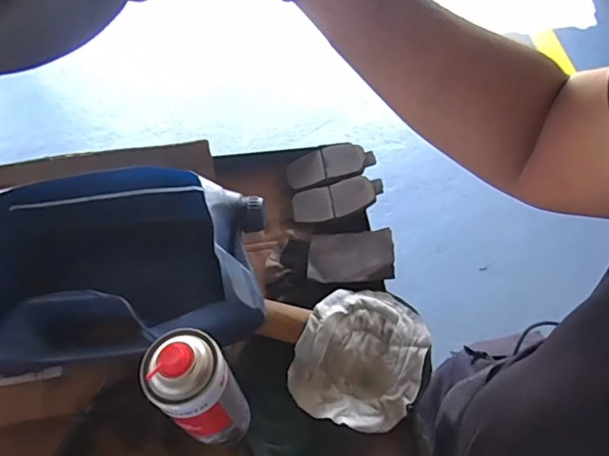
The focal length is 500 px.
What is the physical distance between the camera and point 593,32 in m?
2.24

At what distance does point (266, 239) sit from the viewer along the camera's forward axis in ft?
2.33

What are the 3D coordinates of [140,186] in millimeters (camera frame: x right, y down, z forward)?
(-207, -54, 653)

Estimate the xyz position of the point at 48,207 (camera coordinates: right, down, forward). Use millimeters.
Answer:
(-332, -28, 678)

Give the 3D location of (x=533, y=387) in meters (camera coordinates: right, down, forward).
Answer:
(0.157, 0.109, 0.342)

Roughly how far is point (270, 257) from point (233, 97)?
1203mm

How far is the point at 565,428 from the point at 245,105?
1.62m

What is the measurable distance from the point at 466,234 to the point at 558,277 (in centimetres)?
29.8

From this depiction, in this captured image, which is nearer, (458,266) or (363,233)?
(363,233)

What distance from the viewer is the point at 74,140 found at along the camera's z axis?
182.8 centimetres

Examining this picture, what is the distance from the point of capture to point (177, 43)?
1.86m

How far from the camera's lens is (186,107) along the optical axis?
5.872 feet

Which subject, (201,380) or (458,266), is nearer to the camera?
(201,380)

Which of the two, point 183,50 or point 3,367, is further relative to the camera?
point 183,50

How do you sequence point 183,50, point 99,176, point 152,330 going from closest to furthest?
1. point 152,330
2. point 99,176
3. point 183,50

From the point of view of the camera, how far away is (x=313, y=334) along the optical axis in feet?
1.96

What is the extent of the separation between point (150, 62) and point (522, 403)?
187.6 centimetres

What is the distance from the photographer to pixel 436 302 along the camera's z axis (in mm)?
1555

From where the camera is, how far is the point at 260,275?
67.1 cm

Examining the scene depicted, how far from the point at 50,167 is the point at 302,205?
1.087ft

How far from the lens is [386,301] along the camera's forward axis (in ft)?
2.04

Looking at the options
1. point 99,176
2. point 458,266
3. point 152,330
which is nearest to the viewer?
point 152,330

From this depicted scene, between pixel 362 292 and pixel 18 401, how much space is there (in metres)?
0.42
